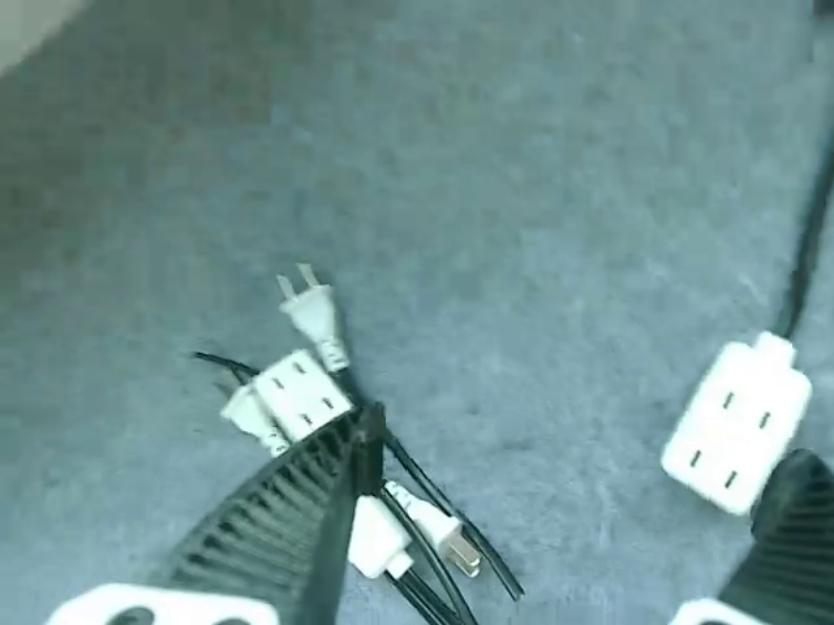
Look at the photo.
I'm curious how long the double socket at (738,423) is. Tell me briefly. Roughly 6.5 centimetres.
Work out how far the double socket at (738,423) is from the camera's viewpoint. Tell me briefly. Roughly 21.7 centimetres from the viewpoint.
